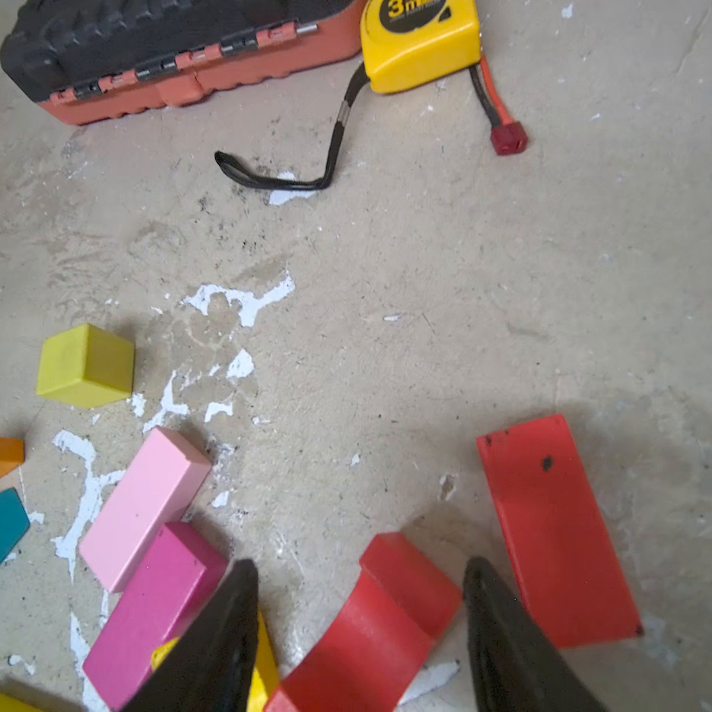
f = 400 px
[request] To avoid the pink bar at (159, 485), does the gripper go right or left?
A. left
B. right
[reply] B. right
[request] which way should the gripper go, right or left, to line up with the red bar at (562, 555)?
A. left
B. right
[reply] B. right
